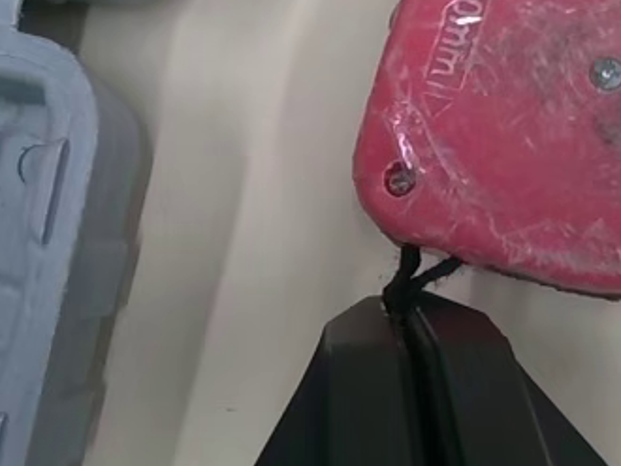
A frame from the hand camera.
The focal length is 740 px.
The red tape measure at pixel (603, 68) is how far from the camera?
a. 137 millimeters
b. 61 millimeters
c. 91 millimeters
c. 91 millimeters
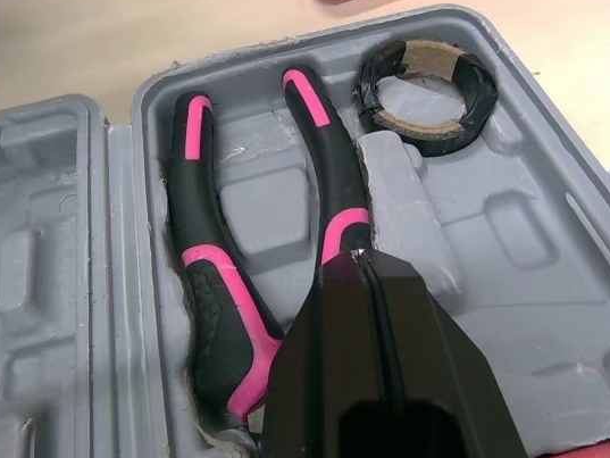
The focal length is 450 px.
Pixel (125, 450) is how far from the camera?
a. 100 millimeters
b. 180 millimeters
a. 100 millimeters
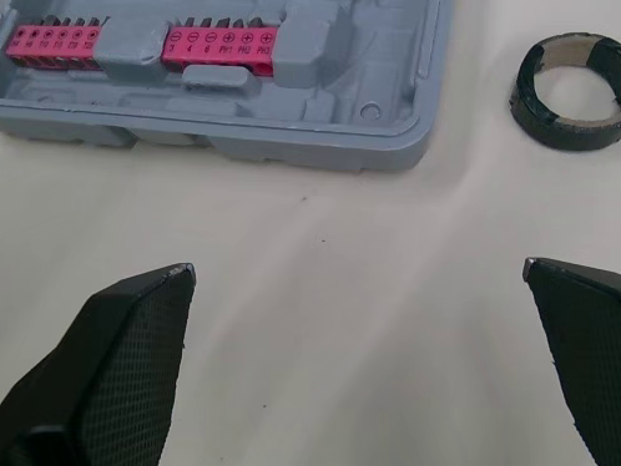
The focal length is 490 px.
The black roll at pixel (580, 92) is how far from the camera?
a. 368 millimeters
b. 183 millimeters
b. 183 millimeters
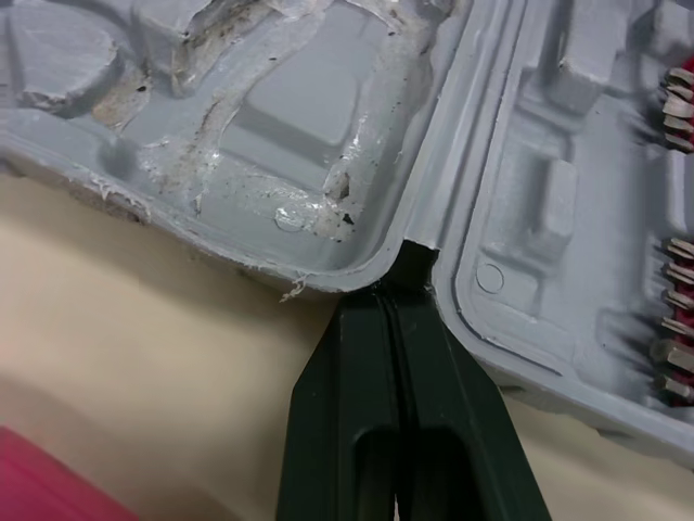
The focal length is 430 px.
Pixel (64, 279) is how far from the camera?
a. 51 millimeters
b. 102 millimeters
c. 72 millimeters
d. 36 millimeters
b. 102 millimeters
